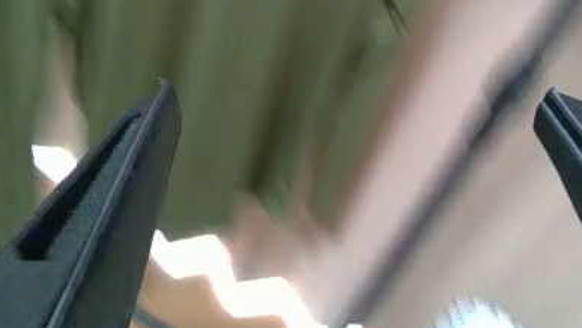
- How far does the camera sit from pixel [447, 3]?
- 61.0 cm or so.
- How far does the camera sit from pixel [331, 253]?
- 94.2 cm or so.
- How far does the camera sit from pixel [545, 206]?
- 75.7 cm or so.
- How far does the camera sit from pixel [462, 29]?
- 62.7 cm or so.
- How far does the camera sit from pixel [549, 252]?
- 79.9 cm or so.
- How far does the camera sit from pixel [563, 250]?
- 79.0 cm or so.
